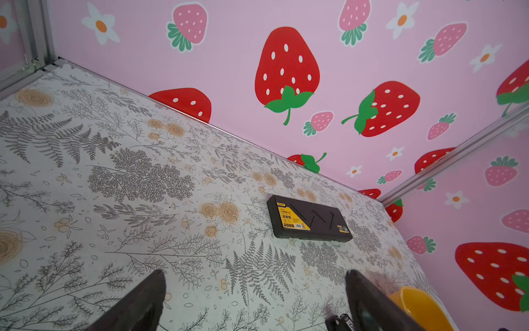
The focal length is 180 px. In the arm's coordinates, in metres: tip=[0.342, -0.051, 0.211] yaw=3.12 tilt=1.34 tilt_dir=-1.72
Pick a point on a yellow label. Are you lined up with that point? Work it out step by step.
Yellow label: pixel (290, 218)
Going straight down, the gripper lands: below the image
Gap right in the image ≈ 0.182 m
Gap up in the image ≈ 0.206 m
Image right, in the arm's axes = (cos(yaw), sin(yaw)) = (cos(3.12), sin(3.12)) = (-1.000, 0.022)
Image up, in the arm's axes = (-sin(yaw), cos(yaw)) = (-0.022, -1.000)
Move = gap right × image right + gap up × image up = 0.182 × (-1.000, 0.022) + 0.206 × (-0.022, -1.000) = (-0.187, -0.202) m
Goal = tip + move = (0.342, -0.051) + (-0.187, -0.202) = (0.155, -0.253) m
Length of the move = √((-0.187)² + (-0.202)²) = 0.275 m
Lined up (within 0.02 m)? 0.275 ≥ 0.02, so no
